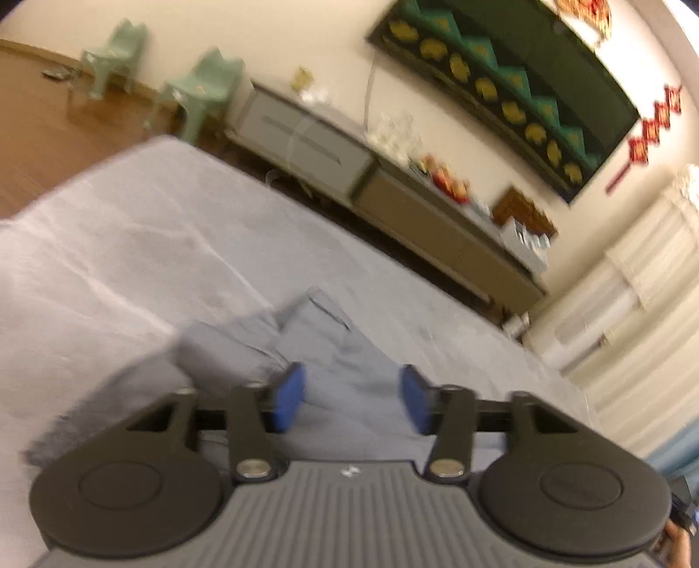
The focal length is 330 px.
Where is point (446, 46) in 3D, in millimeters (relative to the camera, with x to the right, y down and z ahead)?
(450, -1209, 1186)

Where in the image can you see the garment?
(332,345)

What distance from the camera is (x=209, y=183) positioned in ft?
1.402

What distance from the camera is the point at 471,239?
148.1 centimetres

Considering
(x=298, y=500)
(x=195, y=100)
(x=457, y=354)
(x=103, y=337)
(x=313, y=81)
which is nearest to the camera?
(x=298, y=500)

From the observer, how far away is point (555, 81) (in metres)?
1.162

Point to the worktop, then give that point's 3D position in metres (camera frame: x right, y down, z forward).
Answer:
(131, 245), at (-0.231, -0.055, 0.283)

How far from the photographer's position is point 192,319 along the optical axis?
0.273m

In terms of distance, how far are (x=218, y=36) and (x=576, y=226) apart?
95.05 inches

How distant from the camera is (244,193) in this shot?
1.514 feet

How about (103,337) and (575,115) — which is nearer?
(103,337)

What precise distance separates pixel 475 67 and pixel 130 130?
172.7 centimetres

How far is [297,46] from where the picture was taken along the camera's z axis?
132.1 centimetres

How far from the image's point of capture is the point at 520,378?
582 millimetres

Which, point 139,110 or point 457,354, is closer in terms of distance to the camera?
point 457,354

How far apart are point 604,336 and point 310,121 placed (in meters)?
2.045

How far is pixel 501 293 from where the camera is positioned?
5.322 ft

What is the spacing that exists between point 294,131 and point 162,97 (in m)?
0.744

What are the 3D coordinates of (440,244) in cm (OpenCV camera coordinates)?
(41.7, -25.6, 151.6)
